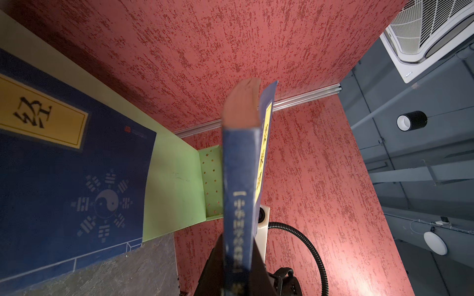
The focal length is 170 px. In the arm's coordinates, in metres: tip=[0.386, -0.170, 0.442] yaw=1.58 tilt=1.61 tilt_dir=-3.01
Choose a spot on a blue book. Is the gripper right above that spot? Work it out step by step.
Blue book: pixel (242, 194)
Spot straight below the gripper: (46, 286)
Offset right in the picture ≈ -0.045 m, ignoring height (the point only appears right of the landing spot because of the viewpoint)
Offset up in the picture ≈ -0.028 m, ignoring height (the point only appears above the landing spot because of the viewpoint)
Picture right, in the arm's axes = (cos(yaw), sin(yaw)) = (cos(1.58), sin(1.58)) = (-0.009, 1.000)
Picture up, in the arm's axes = (-sin(yaw), cos(yaw)) = (-1.000, -0.009)
Move = offset right × picture right + offset up × picture up = -0.045 × (-0.009, 1.000) + (-0.028) × (-1.000, -0.009) = (0.028, -0.045) m
New position = tip + move = (0.386, -0.170) + (0.028, -0.045) = (0.414, -0.215) m
Length of the move = √(0.028² + (-0.045)²) = 0.053 m
Lined up (within 0.02 m)? 0.053 ≥ 0.02, so no
